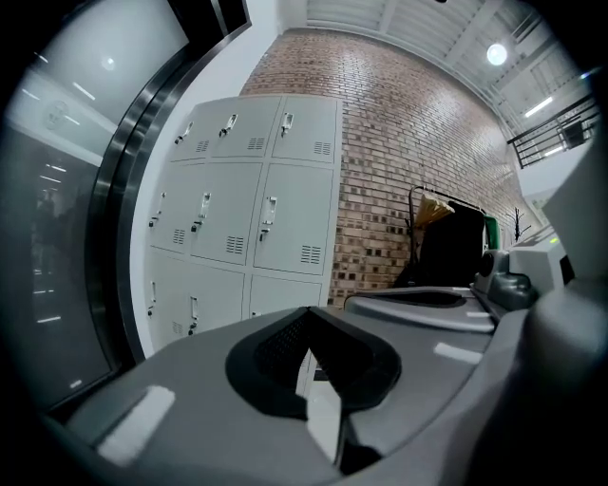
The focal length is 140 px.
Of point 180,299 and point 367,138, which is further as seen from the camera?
point 367,138

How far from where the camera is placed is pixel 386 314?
0.075 metres

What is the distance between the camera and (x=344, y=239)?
94.3 cm

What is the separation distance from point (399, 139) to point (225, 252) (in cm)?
159.6

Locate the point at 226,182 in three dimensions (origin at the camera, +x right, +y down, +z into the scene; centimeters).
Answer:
(-32.4, -24.2, 52.7)

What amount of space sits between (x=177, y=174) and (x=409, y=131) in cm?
188.4

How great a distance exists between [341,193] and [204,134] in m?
0.900

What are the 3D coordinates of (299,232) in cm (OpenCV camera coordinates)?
(-1.9, -3.3, 52.0)

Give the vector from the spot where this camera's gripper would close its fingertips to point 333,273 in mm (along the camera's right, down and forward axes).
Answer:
(185, 166, 821)

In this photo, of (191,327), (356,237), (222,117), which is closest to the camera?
(191,327)

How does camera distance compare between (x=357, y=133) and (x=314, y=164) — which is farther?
(x=357, y=133)

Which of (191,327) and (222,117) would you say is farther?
(222,117)

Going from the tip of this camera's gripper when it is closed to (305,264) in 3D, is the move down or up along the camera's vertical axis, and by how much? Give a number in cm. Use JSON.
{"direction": "down", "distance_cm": 3.1}

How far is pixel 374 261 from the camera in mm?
937

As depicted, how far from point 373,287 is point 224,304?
912 millimetres

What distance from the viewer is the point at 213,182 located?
52.6cm

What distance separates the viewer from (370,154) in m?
0.981

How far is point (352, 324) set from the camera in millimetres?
77

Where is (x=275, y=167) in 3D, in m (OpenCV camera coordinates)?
(-0.116, -0.296, 0.534)

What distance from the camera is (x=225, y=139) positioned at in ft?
1.770

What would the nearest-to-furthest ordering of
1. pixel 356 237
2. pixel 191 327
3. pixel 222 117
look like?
1. pixel 191 327
2. pixel 222 117
3. pixel 356 237

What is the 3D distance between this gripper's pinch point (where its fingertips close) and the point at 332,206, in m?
0.468

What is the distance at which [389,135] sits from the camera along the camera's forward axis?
100.0 centimetres

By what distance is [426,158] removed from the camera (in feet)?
3.279

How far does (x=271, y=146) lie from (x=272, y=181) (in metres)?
0.172

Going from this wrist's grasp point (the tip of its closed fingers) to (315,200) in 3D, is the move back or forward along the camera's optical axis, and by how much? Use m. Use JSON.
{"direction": "forward", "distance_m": 0.418}

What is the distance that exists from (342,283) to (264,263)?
0.612 m
